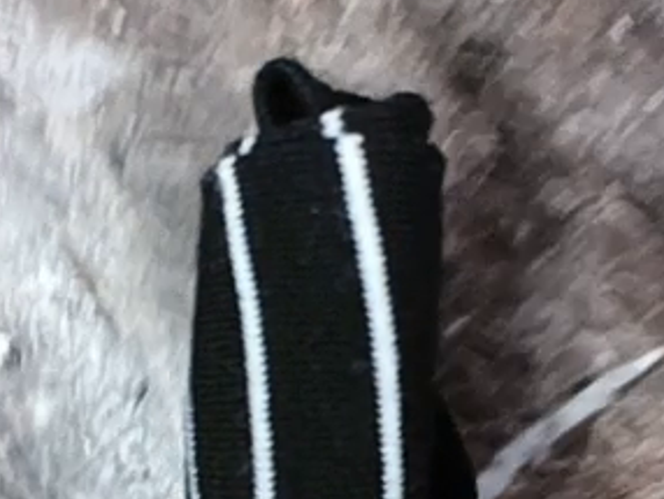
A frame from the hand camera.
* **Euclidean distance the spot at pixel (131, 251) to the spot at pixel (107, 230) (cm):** 0.5
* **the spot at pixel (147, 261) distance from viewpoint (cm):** 11.3
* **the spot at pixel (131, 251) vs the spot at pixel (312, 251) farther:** spot at pixel (131, 251)
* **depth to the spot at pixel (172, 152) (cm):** 11.4
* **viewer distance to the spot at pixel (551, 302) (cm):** 10.8
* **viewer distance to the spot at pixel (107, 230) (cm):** 11.4
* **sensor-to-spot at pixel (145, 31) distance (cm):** 11.5
